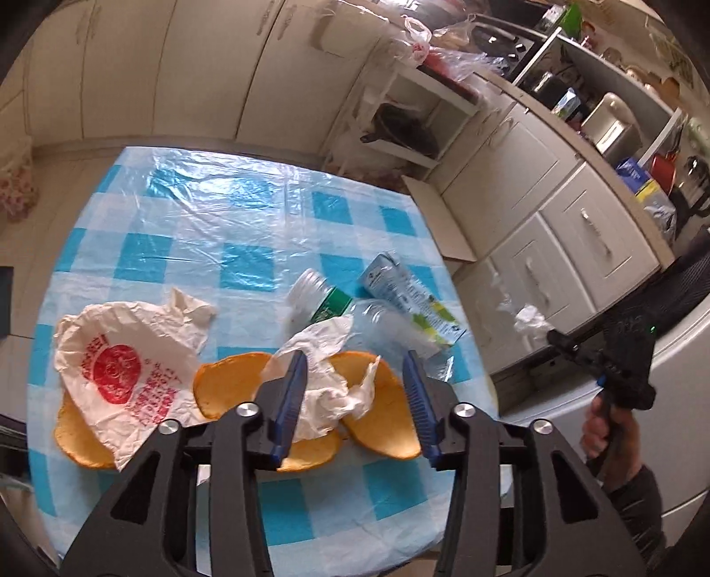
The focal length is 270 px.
* **est. distance the surface at (x=357, y=90) to the surface at (x=258, y=208):** 819 mm
* **deeper of the crumpled white tissue near (x=328, y=377) and the blue-checked table near (x=248, y=262):** the blue-checked table
* **the surface at (x=258, y=208)-the surface at (x=478, y=224) closer to camera:** the surface at (x=258, y=208)
* **deeper object, the flattened drink carton near (x=408, y=293) vs the surface at (x=357, y=90):** the surface at (x=357, y=90)
* **the surface at (x=194, y=432) camera distance:** 69 mm
